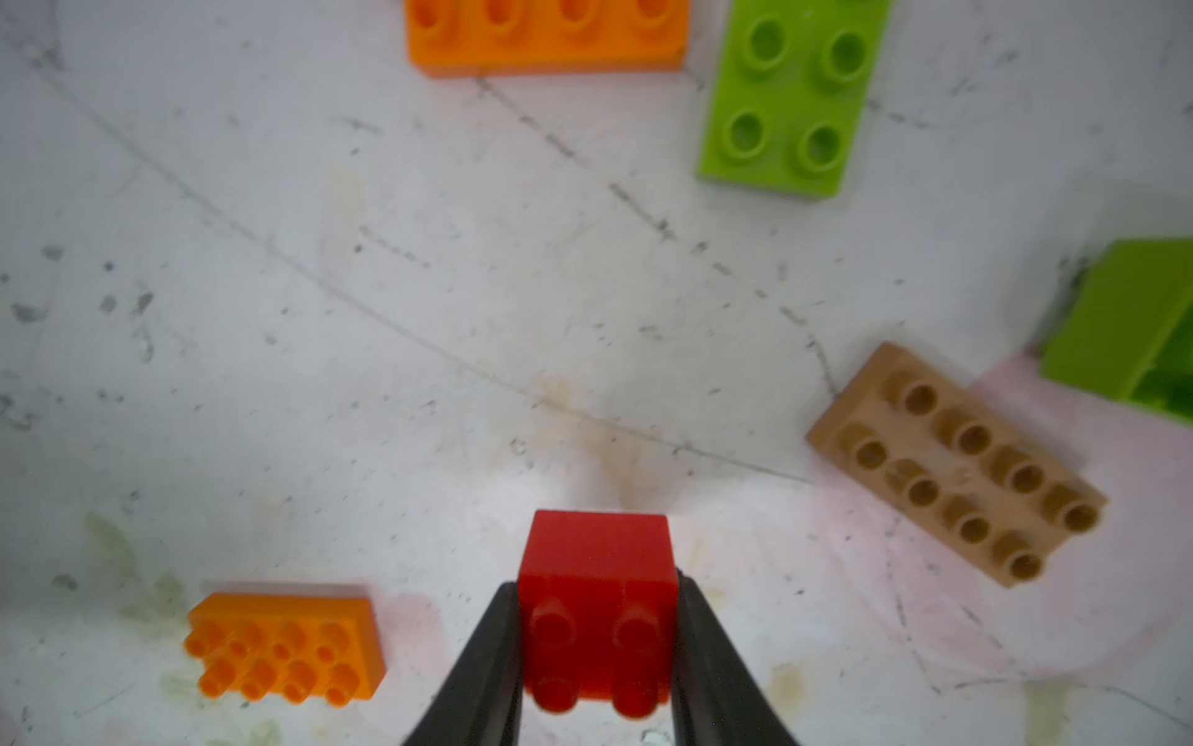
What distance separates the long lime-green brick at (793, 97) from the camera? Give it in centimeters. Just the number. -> 9
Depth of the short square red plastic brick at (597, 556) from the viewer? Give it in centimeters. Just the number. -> 9
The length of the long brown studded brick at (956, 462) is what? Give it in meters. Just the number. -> 0.07
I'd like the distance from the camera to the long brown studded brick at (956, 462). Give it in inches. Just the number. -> 4
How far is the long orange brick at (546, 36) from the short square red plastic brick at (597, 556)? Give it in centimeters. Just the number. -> 11
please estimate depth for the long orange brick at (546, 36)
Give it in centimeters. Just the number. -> 9
